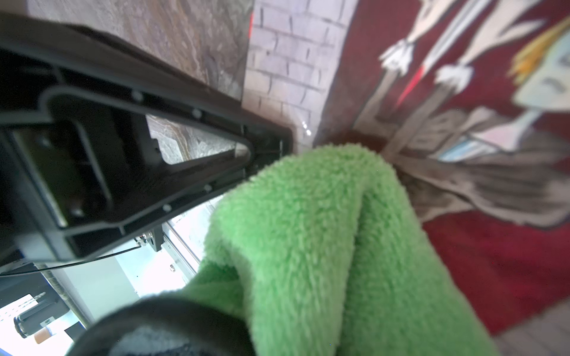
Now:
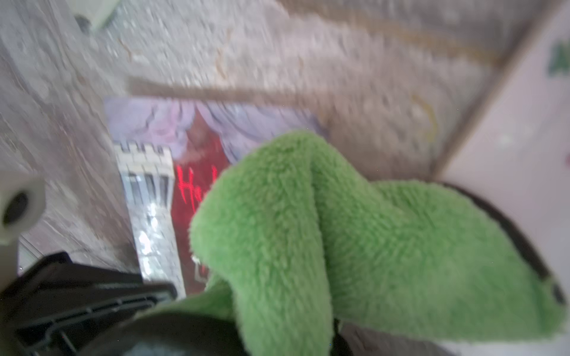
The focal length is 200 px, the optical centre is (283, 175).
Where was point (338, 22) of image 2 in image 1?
out of view
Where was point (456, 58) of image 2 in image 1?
out of view
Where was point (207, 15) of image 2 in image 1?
out of view
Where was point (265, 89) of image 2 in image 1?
out of view
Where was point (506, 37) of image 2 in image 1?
out of view
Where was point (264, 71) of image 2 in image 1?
out of view
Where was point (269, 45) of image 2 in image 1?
out of view
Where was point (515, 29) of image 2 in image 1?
out of view
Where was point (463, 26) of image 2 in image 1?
out of view
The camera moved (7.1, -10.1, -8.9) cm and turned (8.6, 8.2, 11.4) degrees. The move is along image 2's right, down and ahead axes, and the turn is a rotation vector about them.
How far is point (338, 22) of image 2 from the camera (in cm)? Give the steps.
Match in image 1: out of view, so can't triangulate
Depth ≈ 7.1 cm
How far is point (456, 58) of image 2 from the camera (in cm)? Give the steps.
Match in image 1: out of view, so can't triangulate
Depth ≈ 6.2 cm
